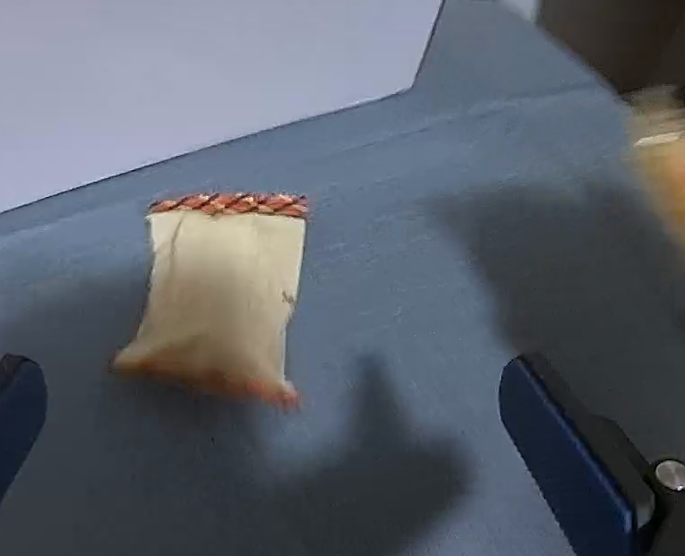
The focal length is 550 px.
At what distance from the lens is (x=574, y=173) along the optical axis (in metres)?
0.283

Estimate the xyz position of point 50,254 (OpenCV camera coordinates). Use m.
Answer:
(-0.105, -0.006, 0.180)

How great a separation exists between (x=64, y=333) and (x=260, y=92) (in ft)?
0.412

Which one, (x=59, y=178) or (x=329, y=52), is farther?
(x=329, y=52)

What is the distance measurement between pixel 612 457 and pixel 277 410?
11.2cm

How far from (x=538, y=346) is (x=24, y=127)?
20.9 cm

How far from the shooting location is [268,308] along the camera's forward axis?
17.5cm

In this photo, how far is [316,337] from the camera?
0.190 m

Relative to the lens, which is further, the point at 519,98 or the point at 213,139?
the point at 519,98

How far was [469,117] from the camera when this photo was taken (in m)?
0.288

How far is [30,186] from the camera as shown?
0.598 feet

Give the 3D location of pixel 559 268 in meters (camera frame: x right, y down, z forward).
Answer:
(0.099, -0.002, 0.238)

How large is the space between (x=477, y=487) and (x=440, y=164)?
0.151 meters

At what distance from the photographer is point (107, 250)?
0.616 ft

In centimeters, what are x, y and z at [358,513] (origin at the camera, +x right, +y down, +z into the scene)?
(0.6, 7.3, 15.9)

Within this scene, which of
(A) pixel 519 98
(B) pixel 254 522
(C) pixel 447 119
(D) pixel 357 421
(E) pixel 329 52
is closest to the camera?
(B) pixel 254 522

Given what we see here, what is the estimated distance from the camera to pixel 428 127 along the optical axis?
0.898 feet

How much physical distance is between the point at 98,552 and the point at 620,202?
0.958ft

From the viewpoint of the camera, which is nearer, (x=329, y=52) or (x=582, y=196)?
(x=329, y=52)

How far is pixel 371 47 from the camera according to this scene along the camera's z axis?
23.8cm

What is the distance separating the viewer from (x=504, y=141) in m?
0.283

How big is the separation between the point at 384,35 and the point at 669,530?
0.754 feet

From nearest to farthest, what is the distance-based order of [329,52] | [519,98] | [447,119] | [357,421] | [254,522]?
[254,522] < [357,421] < [329,52] < [447,119] < [519,98]
